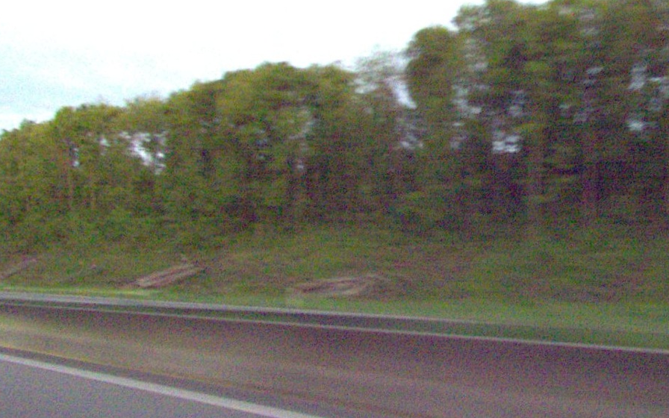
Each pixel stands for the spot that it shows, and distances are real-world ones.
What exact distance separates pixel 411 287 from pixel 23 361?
50.5 m

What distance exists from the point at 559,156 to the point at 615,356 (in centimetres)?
6124

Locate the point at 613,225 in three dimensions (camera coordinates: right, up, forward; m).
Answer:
(25.24, -1.30, 64.58)

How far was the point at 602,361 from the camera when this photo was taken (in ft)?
18.7

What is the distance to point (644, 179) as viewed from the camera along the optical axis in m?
60.1

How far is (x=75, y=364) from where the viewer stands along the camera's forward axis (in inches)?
504

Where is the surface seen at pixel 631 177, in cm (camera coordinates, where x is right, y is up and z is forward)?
(2672, 287, 6406)

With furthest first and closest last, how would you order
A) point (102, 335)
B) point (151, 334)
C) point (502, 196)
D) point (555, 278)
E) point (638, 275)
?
point (502, 196) → point (555, 278) → point (638, 275) → point (102, 335) → point (151, 334)

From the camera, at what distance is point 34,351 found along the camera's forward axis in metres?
14.4

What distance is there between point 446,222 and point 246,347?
217 ft

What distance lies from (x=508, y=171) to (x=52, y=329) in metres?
62.0

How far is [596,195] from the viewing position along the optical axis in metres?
72.1

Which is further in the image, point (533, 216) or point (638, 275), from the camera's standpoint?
point (533, 216)

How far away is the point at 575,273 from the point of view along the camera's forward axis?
55946 mm

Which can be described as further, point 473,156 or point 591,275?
point 473,156

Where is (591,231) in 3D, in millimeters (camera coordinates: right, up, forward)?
(22005, -1820, 61175)

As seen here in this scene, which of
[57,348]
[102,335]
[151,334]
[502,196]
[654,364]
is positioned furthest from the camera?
[502,196]

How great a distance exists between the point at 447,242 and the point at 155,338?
65559 millimetres

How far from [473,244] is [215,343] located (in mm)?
64352

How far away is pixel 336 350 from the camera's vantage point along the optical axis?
8.24m

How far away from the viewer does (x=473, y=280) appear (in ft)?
201

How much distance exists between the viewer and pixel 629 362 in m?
5.56

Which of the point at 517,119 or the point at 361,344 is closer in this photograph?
the point at 361,344
